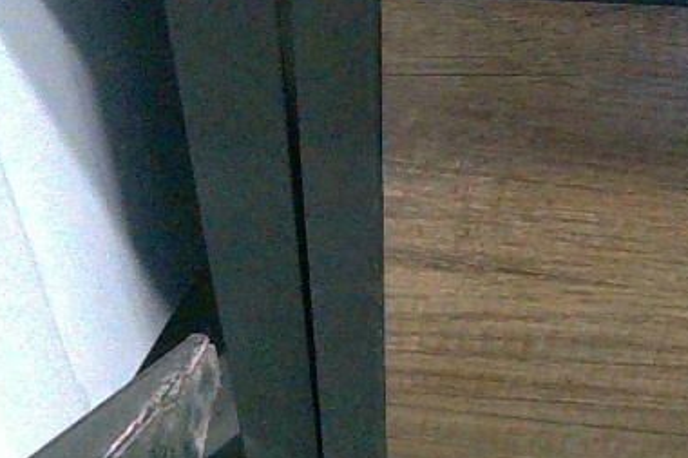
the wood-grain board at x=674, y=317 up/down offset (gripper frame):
down by 113 millimetres
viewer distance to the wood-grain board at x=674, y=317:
292 millimetres
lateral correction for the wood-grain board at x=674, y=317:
right
